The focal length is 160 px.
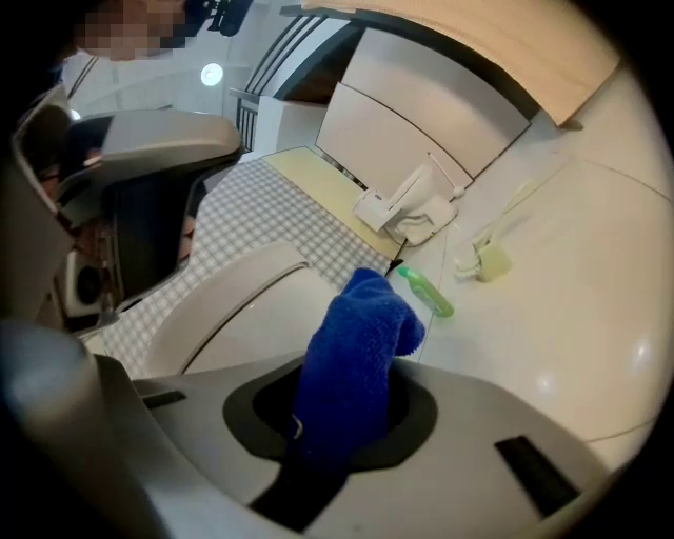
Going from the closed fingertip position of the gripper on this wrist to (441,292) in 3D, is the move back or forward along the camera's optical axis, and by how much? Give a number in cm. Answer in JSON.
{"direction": "forward", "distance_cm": 46.8}

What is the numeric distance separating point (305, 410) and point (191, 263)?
1080mm

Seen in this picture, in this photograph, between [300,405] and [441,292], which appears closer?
[300,405]

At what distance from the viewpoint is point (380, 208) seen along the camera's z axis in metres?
1.210

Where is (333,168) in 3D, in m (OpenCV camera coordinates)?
(-0.033, -1.181, 1.684)

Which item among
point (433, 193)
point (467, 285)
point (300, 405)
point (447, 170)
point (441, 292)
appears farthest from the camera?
point (447, 170)

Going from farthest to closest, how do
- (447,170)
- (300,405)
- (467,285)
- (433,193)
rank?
1. (447,170)
2. (433,193)
3. (467,285)
4. (300,405)

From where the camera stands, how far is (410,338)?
90 millimetres

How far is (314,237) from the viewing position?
1159 mm

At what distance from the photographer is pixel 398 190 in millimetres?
1054

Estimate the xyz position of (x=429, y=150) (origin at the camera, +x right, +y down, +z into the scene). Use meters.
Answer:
(0.844, -1.087, 1.122)

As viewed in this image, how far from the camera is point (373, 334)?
71 mm

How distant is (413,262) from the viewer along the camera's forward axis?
3.527 feet

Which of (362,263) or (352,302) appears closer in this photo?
(352,302)

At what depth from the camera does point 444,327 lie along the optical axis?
428 millimetres

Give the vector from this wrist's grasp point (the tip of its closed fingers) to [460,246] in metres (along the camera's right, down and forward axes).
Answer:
(0.622, -0.165, 0.558)

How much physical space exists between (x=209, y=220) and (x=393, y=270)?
4.817ft

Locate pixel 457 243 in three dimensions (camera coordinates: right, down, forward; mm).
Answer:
(636, -135, 710)

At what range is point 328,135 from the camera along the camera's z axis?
162.1cm

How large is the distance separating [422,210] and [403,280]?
56.4 cm

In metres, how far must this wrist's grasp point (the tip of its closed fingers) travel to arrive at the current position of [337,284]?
0.949

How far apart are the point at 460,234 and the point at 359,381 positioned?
99.4cm

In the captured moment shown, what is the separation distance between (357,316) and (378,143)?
1895mm

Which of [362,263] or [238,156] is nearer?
[238,156]

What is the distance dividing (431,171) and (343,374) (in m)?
1.304

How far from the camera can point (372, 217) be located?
1257 millimetres

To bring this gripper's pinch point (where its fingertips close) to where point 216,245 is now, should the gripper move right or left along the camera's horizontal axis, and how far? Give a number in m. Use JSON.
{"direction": "left", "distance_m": 0.737}
